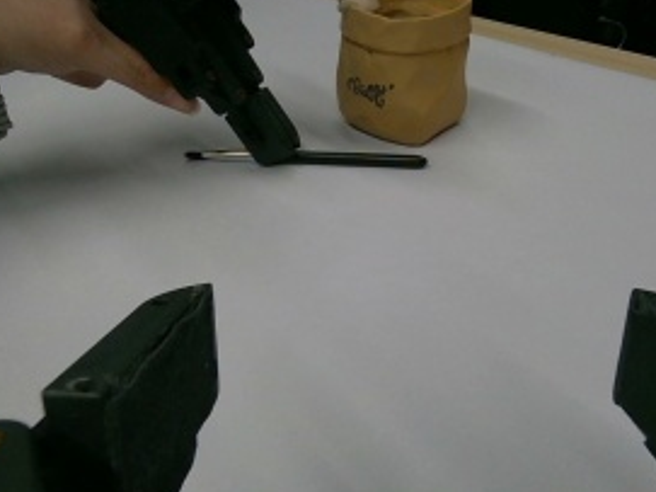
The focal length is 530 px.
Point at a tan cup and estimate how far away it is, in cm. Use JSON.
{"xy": [403, 42], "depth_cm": 28.9}
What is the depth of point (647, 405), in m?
0.089
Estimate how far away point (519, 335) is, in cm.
21.4
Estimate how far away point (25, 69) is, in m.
0.277
